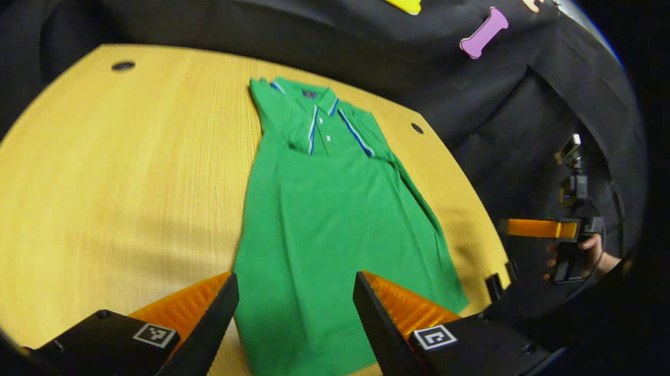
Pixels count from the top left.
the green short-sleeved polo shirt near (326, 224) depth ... 26.4 centimeters
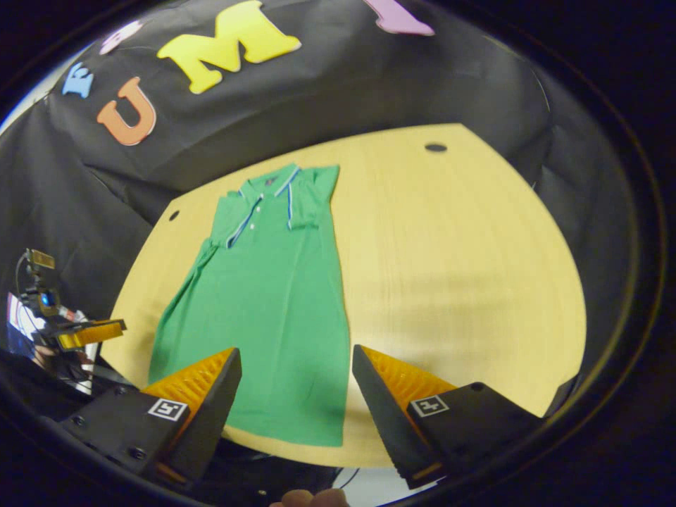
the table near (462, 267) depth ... 26.9 centimeters
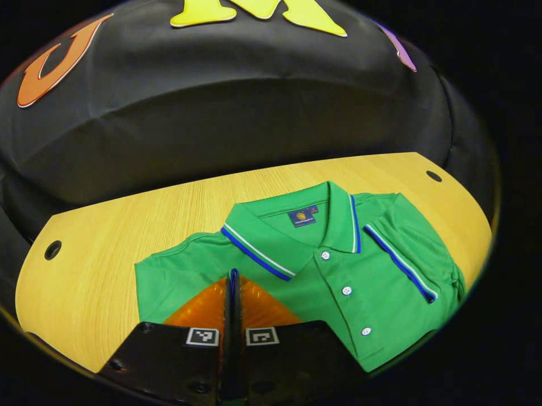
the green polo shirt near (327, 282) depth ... 13.4 centimeters
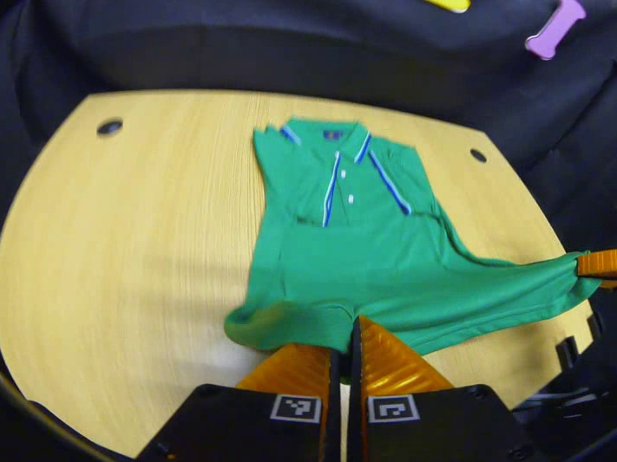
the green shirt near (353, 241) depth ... 33.5 centimeters
